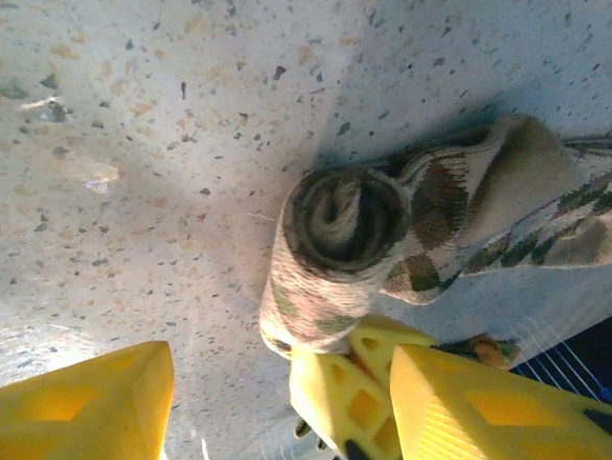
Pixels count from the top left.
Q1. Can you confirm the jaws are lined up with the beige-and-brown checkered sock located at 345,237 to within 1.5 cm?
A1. No.

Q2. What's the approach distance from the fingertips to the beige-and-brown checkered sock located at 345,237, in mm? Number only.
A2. 20

